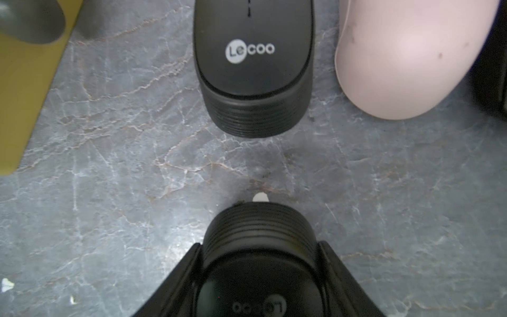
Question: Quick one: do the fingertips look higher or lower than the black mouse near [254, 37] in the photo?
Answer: Lower.

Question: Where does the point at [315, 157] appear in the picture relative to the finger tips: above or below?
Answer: Above.

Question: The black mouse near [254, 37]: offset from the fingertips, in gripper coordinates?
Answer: Left 2 millimeters / up 95 millimeters / forward 22 millimeters.

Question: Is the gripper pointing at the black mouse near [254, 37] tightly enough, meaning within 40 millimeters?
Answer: No.

